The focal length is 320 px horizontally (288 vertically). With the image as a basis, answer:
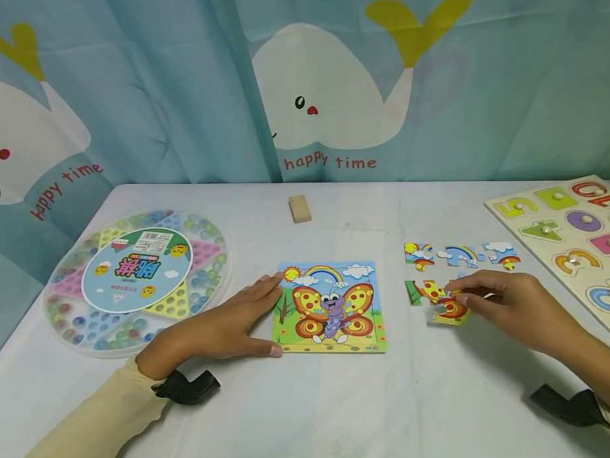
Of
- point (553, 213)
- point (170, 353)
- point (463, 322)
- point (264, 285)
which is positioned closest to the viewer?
point (170, 353)

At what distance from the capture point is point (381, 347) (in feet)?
1.31

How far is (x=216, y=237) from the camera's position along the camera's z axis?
535 millimetres

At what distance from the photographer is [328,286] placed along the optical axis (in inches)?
18.37

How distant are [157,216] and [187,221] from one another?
0.07 meters

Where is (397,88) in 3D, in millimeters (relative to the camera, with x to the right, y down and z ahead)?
(128, -217, 445)

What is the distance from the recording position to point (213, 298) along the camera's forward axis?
0.46 meters

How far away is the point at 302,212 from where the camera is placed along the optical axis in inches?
22.03

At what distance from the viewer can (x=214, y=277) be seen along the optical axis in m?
0.48

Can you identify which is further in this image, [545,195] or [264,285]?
[545,195]

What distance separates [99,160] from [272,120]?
1.253 feet

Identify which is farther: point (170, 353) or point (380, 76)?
point (380, 76)

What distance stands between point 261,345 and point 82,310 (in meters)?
0.27

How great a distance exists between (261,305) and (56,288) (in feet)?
1.07

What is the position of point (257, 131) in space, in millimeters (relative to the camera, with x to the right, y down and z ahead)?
(-81, -185, 539)

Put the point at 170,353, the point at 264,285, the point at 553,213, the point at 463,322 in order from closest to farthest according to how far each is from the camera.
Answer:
the point at 170,353, the point at 463,322, the point at 264,285, the point at 553,213

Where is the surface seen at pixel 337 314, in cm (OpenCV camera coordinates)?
(4.5, 13.1, 43.7)

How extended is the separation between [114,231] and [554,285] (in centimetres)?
69.4

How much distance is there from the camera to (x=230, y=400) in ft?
1.24

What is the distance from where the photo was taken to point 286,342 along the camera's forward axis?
41.3 cm

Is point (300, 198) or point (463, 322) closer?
point (463, 322)

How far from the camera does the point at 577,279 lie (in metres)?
0.45

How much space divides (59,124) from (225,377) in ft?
1.79
